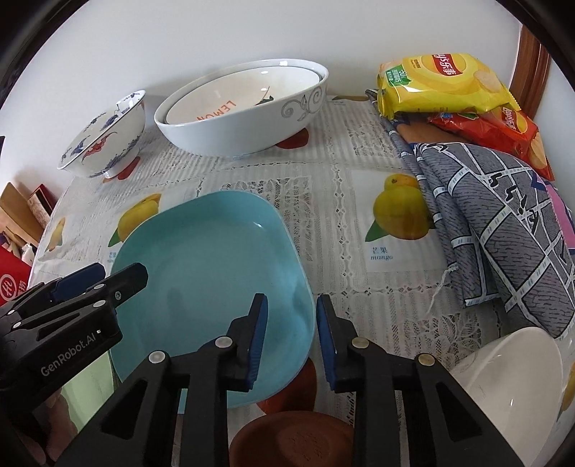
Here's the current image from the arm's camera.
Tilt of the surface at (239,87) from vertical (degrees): 31
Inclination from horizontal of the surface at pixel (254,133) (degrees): 71
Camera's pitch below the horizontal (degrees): 57
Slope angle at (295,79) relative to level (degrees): 59
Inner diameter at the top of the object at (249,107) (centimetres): 18.7
